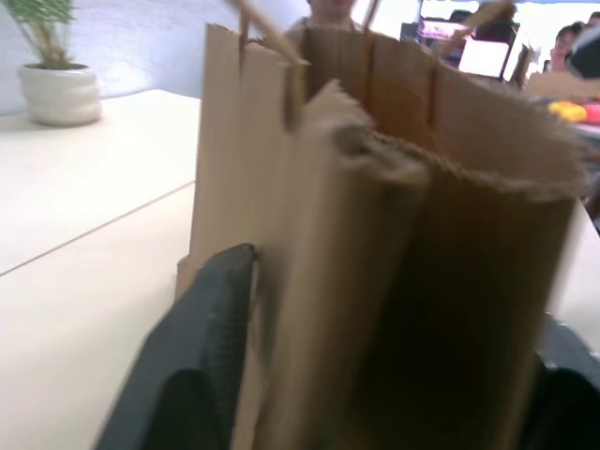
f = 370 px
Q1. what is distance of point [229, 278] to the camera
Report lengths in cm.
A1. 7.5 cm

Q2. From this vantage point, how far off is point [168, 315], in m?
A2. 0.067 m

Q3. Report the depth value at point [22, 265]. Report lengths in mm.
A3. 286 mm

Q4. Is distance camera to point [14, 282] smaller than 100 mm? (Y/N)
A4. N

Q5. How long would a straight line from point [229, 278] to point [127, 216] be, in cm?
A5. 33.2 cm

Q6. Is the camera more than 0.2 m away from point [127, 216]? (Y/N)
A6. Y

